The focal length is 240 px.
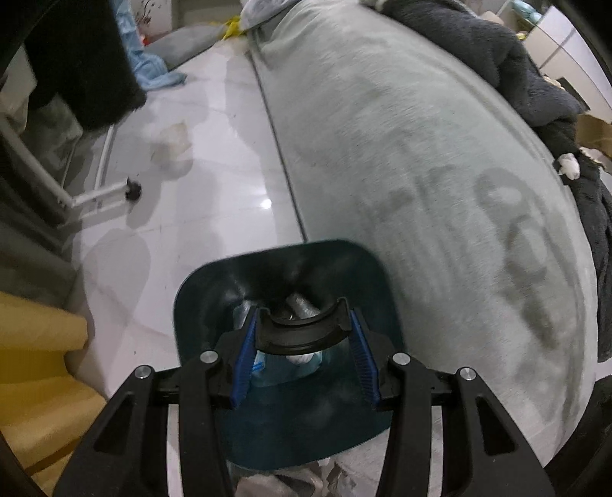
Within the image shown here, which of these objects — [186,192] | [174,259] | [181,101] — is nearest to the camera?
[174,259]

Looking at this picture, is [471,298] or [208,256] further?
[208,256]

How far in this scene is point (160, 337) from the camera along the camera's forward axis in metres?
0.415

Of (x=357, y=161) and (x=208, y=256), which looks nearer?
(x=357, y=161)

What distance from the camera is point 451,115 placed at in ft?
0.503

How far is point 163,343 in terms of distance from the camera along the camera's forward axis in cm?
41.4

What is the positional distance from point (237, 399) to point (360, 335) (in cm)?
5.9

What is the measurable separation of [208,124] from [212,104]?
111mm

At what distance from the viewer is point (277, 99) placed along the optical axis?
473mm

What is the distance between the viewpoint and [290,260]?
0.236 m

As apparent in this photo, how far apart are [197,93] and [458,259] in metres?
0.911

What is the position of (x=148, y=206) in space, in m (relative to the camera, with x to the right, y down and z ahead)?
(-0.391, -0.118, 0.490)

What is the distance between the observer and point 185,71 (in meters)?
0.672

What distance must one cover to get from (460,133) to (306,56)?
0.320 m

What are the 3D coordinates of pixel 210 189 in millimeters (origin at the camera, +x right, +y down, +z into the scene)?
(-231, -160, 540)

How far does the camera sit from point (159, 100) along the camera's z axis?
599mm

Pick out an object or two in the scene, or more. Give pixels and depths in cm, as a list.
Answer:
- dark teal trash bin (375, 302): 26.6 cm
- crumpled pale wrapper (174, 143): 55.8 cm

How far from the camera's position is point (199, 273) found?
20.3 cm
